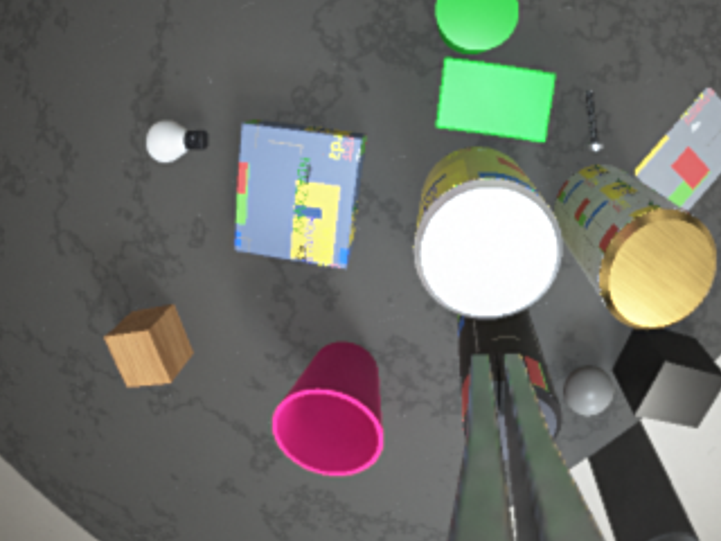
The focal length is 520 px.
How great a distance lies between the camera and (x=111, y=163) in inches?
14.90

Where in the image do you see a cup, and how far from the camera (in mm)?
(332, 420), 396 mm

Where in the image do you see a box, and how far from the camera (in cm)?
(298, 192), 33.9 cm

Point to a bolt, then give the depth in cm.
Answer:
[591,122], 30.9 cm

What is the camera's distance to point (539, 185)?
13.27 inches

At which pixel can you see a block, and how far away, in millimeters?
(494, 100), 299 millimeters

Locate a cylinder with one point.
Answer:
(476, 12)

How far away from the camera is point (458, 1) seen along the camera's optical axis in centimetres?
23.2

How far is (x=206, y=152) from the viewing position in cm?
36.4

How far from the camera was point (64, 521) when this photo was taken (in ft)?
5.485

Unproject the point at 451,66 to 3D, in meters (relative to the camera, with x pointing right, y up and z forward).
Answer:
(0.052, 0.123, 0.295)

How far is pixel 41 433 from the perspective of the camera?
51.6 cm

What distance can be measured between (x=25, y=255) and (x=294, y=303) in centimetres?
26.9

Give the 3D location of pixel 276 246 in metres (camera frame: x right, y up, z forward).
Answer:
(-0.058, 0.016, 0.356)

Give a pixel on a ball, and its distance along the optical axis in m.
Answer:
(589, 391), 0.352 m

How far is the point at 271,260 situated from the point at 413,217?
0.111 m

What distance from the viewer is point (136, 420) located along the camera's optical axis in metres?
0.475

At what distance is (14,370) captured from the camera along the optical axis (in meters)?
0.485
